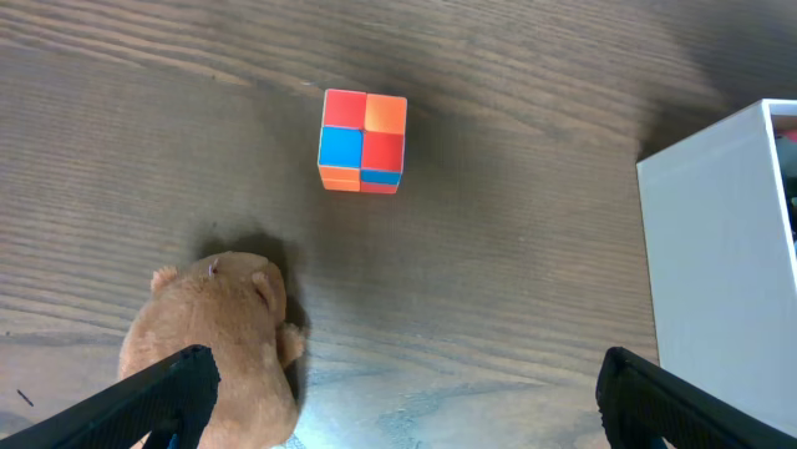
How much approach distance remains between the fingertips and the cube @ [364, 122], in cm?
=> 17.2 centimeters or so.
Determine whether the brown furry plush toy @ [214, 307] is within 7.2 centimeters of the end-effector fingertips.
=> No.
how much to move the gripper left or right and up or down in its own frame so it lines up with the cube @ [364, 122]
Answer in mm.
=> In the gripper's frame, pointing the fingers straight at the cube @ [364, 122] calls for a shift of 22 millimeters to the left and 21 millimeters up.
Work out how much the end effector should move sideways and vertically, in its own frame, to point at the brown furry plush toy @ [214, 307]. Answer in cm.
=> Move 8.7 centimeters to the left and 4.6 centimeters down.
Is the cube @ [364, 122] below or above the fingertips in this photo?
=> The cube @ [364, 122] appears above the fingertips in the photo.
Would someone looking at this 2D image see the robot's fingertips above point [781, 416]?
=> Yes.
